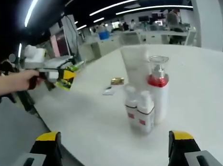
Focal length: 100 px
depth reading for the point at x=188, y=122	19.7 cm
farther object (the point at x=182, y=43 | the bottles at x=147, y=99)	the point at x=182, y=43
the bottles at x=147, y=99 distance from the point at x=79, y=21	594.3 cm
